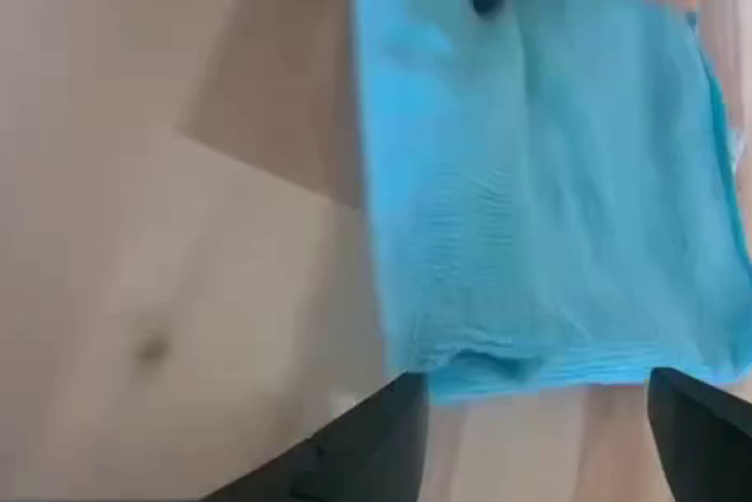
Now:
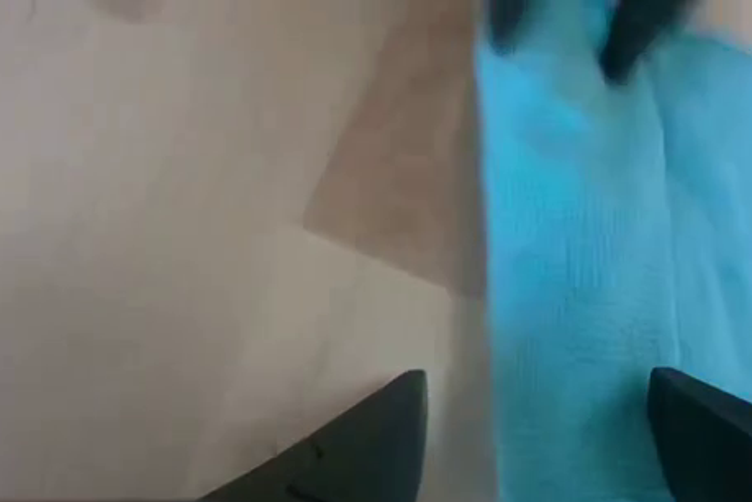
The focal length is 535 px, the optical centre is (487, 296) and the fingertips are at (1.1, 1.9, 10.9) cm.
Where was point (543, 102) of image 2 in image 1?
[411, 27]
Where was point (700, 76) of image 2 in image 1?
[564, 13]
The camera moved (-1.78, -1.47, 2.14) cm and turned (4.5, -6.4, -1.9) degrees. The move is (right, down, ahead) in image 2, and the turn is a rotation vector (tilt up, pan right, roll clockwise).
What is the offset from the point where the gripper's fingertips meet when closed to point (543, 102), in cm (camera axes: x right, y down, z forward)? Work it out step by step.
In image 1: (411, 27)
Lens distortion: small
With the camera's turn undone = (411, 27) rotated by (-4.5, 6.4, 1.9) degrees = (481, 78)
Parallax in x = 481 - 543 = -62 px
Pixels from centre = 481 - 487 = -6 px
Depth = (focal length * move right - pixels from centre * move ahead) / parallax = (535 * (-1.78) - (-6) * 2.14) / (-62) = (-952.3 - (-12.84)) / (-62) = -939.46 / (-62) = 15.2 cm
Right of the camera = (x - centre x) * depth / focal length = (543 - 487) * 15.2 / 535 = 1.6 cm
Down from the camera = (y - centre y) * depth / focal length = (102 - 296) * 15.2 / 535 = -5.5 cm
From the fingertips = (right, down, depth) - fingertips = (1.6, -5.5, 15.2) - (1.1, 1.9, 10.9) = (0.5, -7.4, 4.3) cm
Is that point where the fingertips would close? no
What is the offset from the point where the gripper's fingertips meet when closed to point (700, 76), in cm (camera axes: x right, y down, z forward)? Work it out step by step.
In image 1: (564, 13)
Lens distortion: small
With the camera's turn undone = (564, 13) rotated by (-4.5, 6.4, 1.9) degrees = (631, 63)
Parallax in x = 631 - 700 = -69 px
Pixels from centre = 631 - 487 = 144 px
Depth = (focal length * move right - pixels from centre * move ahead) / parallax = (535 * (-1.78) - 144 * 2.14) / (-69) = (-952.3 - 308.16) / (-69) = -1260.46 / (-69) = 18.3 cm
Right of the camera = (x - centre x) * depth / focal length = (700 - 487) * 18.3 / 535 = 7.3 cm
Down from the camera = (y - centre y) * depth / focal length = (76 - 296) * 18.3 / 535 = -7.5 cm
From the fingertips = (right, down, depth) - fingertips = (7.3, -7.5, 18.3) - (1.1, 1.9, 10.9) = (6.2, -9.4, 7.4) cm
Is that point where the fingertips would close? no
